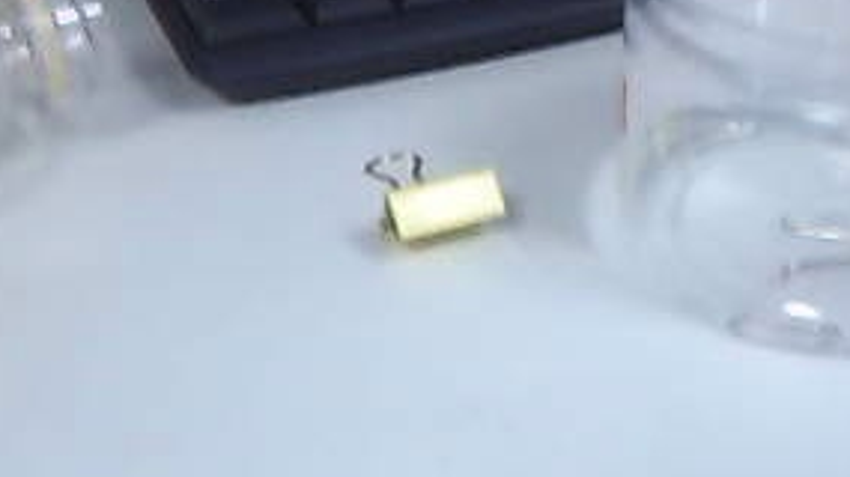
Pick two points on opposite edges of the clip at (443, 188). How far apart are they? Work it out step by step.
Real span ≈ 2.5 cm
Opposite edges: (385, 203), (492, 176)
Span in the image = sqrt((492 - 385)^2 + (203 - 176)^2) = 110 px
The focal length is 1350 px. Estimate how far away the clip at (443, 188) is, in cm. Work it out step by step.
Depth = focal length * real span / span in the image = 1350 * 2.5 / 110 = 30.7 cm
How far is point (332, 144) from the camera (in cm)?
34.0
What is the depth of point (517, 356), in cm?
27.8
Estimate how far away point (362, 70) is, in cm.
35.8
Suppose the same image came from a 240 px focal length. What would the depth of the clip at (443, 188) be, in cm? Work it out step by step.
Depth = focal length * real span / span in the image = 240 * 2.5 / 110 = 5.5 cm
